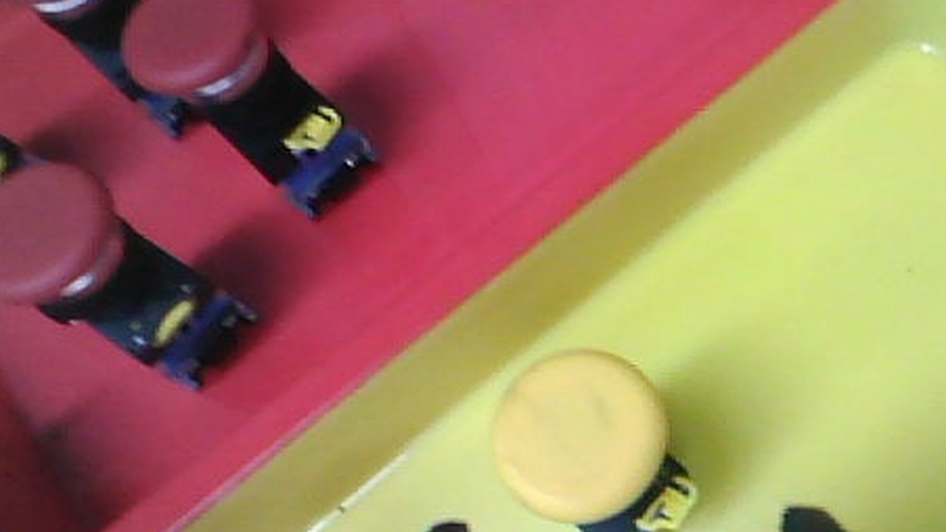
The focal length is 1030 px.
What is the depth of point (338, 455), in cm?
28.5
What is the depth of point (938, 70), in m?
0.319
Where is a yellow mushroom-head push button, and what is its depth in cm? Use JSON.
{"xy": [580, 422], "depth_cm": 21.8}
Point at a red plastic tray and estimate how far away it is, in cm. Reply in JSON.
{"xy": [522, 5], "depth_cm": 35.0}
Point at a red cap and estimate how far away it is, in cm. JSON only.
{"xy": [42, 233], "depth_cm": 25.2}
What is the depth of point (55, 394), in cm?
31.9
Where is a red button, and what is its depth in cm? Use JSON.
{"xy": [191, 36], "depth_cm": 26.9}
